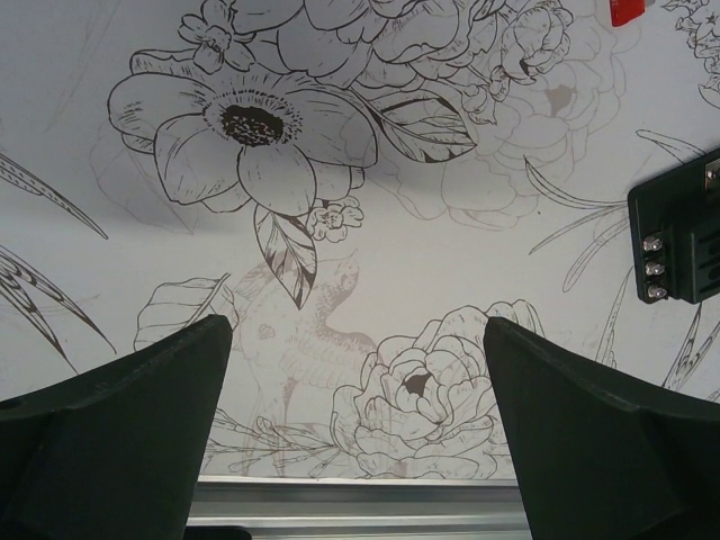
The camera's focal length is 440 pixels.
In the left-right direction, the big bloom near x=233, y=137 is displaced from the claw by 43 millimeters left.
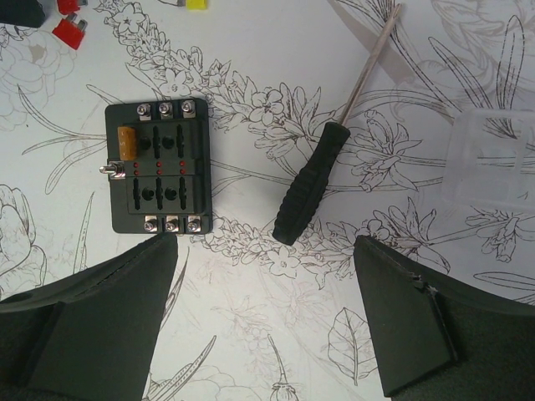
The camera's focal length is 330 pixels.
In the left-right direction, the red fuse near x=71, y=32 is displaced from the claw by 127 millimeters left.
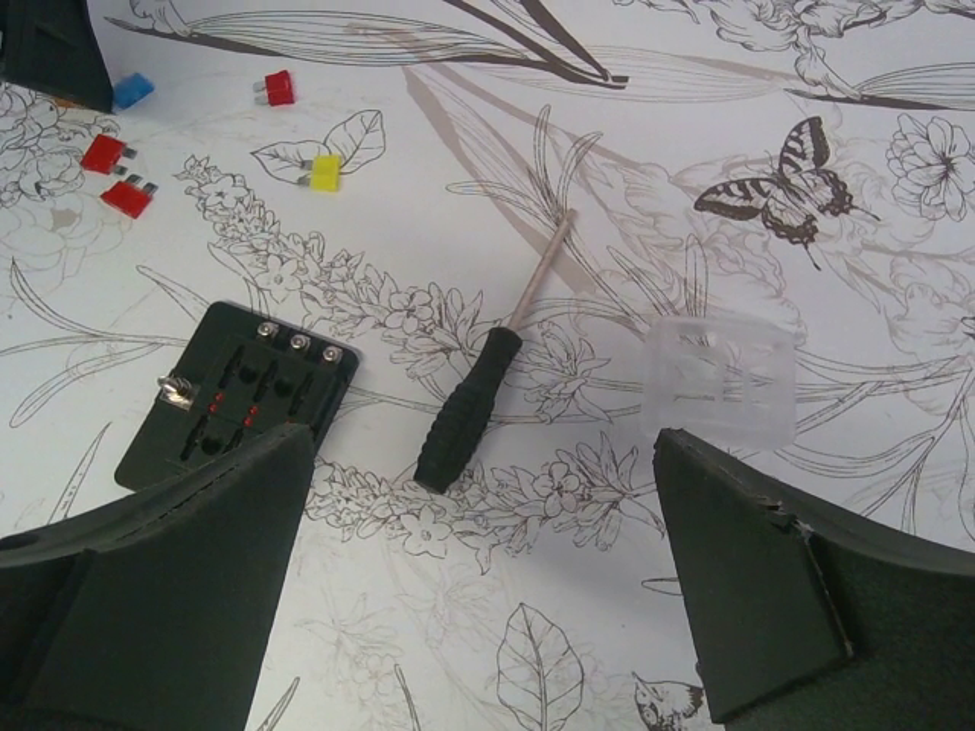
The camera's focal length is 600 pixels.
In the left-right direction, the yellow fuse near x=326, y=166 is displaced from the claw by 74 millimeters left.
